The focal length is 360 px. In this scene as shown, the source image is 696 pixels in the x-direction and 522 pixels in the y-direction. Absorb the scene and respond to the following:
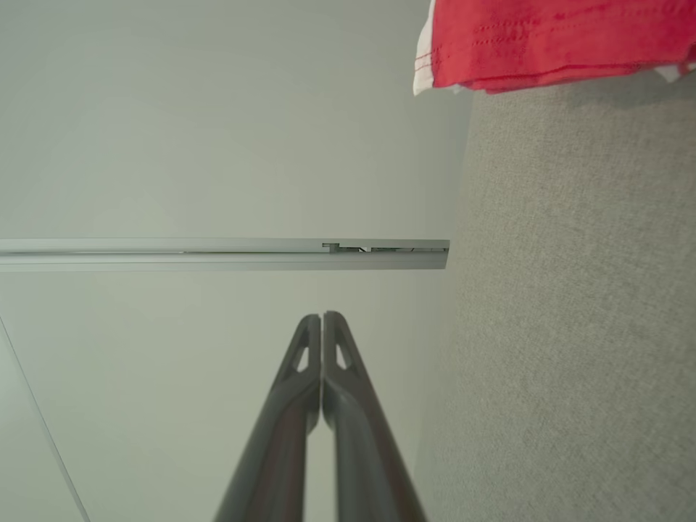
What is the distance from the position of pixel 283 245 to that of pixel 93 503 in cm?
96.5

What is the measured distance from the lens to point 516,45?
176mm

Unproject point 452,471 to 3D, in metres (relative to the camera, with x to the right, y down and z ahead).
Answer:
(0.104, 0.210, 0.349)

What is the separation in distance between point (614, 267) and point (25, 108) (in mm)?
864

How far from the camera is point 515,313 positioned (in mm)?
255

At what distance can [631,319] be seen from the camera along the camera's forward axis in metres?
0.16

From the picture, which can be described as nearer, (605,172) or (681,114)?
(681,114)

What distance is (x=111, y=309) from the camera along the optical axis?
73.2cm

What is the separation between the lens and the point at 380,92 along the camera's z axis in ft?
2.13

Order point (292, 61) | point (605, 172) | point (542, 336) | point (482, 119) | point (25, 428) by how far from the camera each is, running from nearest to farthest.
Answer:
point (605, 172), point (542, 336), point (482, 119), point (292, 61), point (25, 428)

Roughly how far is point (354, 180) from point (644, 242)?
56.4 cm

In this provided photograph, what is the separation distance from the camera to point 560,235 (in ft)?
0.70

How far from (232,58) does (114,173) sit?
0.995 ft

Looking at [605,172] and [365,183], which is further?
[365,183]

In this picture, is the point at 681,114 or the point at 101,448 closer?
the point at 681,114

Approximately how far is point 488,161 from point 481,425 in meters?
0.22

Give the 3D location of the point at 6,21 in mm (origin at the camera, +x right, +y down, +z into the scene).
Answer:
(-570, -405, 556)

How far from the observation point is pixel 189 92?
621mm

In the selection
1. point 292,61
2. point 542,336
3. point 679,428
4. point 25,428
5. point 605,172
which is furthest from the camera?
point 25,428

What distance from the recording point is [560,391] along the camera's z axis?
7.95 inches

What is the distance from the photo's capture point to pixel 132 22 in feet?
1.90

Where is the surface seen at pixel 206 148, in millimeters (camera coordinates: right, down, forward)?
(-260, -206, 653)

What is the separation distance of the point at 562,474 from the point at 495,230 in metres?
0.17
